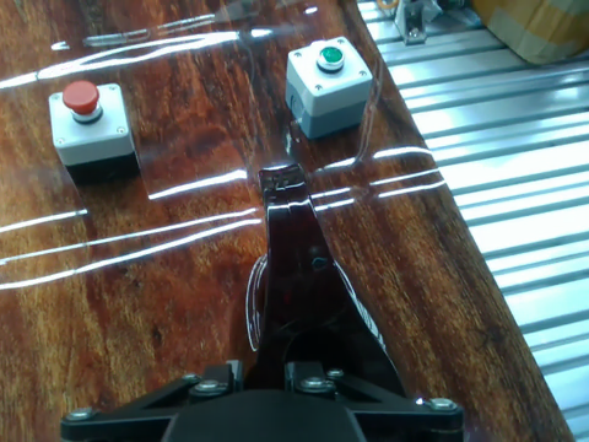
the point at <352, 184> z distance from camera ... 61.3 centimeters
estimated depth of the point at <471, 184> ... 62.5 centimeters
3D dist the point at <550, 333> to the point at <352, 184> ... 24.2 centimeters
the point at <3, 84> observed depth ... 65.0 centimeters
the point at <513, 131> range from camera ... 66.7 centimeters
measured depth of the point at <513, 201> ... 61.6 centimeters
lens-to-point at <550, 333> distance ... 54.3 centimeters
